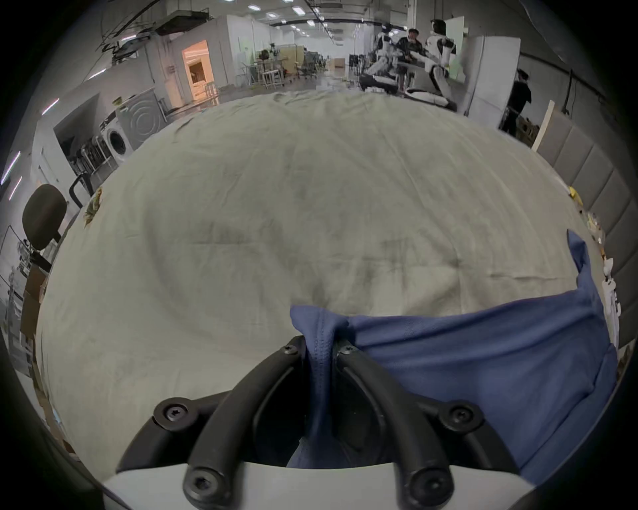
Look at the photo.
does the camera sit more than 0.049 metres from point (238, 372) yes
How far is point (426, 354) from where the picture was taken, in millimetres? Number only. 90
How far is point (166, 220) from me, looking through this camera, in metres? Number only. 0.163
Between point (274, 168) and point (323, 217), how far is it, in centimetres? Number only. 9.8
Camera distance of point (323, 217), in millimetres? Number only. 153
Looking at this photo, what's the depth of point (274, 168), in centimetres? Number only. 19.8
